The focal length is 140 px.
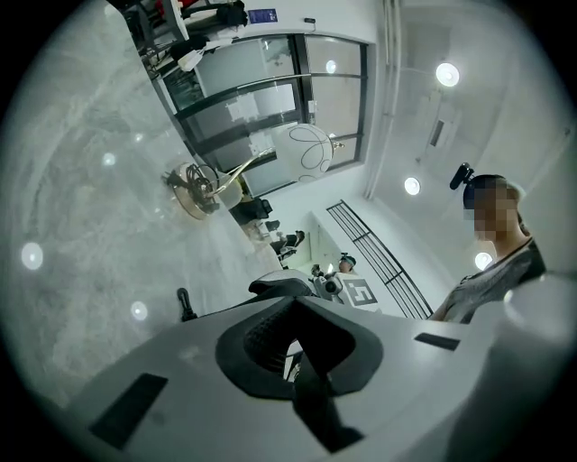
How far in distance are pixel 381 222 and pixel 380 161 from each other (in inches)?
74.76

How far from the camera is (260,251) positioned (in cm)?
165.9

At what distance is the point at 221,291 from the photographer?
0.254 m

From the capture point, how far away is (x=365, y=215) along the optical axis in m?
4.173

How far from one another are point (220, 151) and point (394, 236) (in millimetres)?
5085

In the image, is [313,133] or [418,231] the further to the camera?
[418,231]

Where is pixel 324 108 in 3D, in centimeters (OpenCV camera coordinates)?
(73.9, -277.6, 245.4)

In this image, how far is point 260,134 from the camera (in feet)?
8.145

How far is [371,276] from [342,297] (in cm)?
371.1

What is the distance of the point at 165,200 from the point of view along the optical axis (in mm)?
188

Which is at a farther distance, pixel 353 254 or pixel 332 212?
pixel 332 212

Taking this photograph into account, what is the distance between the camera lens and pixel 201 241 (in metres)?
0.268

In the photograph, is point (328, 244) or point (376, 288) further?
point (328, 244)

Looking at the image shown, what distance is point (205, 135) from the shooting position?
2.058m

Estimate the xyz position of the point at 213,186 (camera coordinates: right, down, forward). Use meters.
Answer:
(-0.198, -0.111, 0.308)

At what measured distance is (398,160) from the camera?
298.5cm

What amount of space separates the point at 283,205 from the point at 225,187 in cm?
357.2

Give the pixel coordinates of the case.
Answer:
(282, 288)
